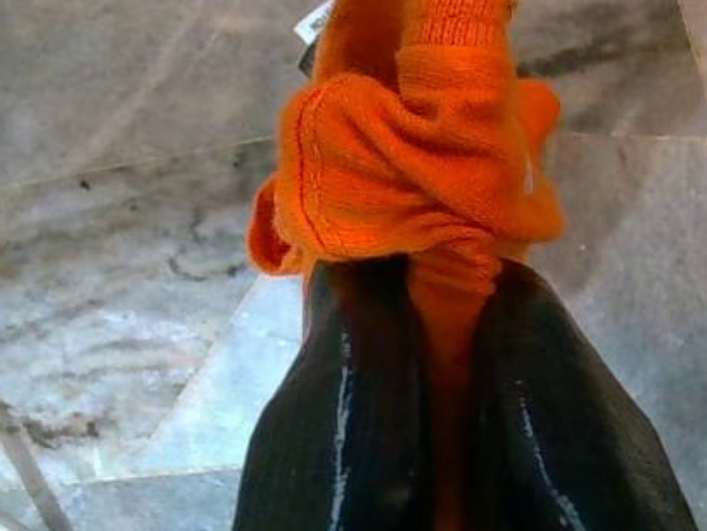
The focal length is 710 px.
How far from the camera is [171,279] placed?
678mm

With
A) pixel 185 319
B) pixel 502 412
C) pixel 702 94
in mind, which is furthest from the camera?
pixel 185 319

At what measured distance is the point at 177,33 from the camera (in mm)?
660

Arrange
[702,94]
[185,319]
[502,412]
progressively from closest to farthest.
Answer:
[502,412]
[702,94]
[185,319]

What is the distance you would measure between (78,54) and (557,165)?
1.546 feet

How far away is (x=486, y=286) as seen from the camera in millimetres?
76

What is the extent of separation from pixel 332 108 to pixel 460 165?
1.5 cm

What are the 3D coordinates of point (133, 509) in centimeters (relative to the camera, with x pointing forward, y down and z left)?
(70.7, 23.9, 21.5)

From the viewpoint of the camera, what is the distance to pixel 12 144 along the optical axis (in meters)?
0.703

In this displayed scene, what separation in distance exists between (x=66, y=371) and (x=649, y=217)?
1.881ft

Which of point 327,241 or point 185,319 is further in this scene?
point 185,319

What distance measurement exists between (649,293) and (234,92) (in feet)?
1.373

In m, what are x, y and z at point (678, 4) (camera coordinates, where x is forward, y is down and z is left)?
(0.576, -0.226, -0.282)

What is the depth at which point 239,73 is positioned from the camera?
650mm

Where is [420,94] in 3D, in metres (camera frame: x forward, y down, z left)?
(0.075, -0.019, -0.007)

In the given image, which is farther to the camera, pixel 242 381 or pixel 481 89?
pixel 242 381

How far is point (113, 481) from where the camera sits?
70.9 cm

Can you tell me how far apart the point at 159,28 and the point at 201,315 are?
278mm

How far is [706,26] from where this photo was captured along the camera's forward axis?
574 millimetres

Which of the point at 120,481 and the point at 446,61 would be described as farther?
the point at 120,481

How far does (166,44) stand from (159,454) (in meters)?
0.396

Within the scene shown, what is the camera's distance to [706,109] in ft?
1.899

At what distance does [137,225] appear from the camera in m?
0.681
